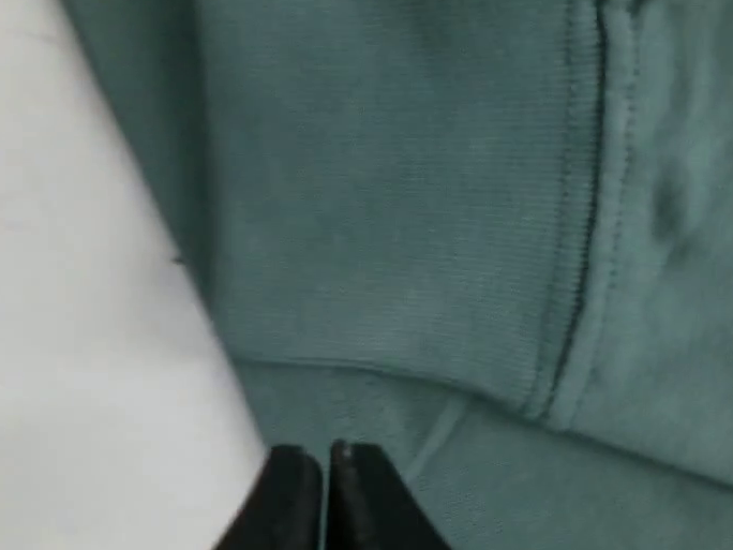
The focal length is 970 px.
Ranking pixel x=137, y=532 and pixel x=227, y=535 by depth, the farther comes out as pixel x=137, y=532.
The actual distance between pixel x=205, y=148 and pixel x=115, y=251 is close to 2 cm.
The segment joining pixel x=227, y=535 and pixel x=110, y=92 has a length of 8 cm.
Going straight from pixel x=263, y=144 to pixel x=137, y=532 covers 7 cm.
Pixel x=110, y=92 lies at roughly 15 cm from the camera.
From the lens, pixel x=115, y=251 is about 15 cm away.
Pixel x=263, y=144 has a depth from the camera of 15 cm.
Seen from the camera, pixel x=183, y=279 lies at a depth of 15 cm.
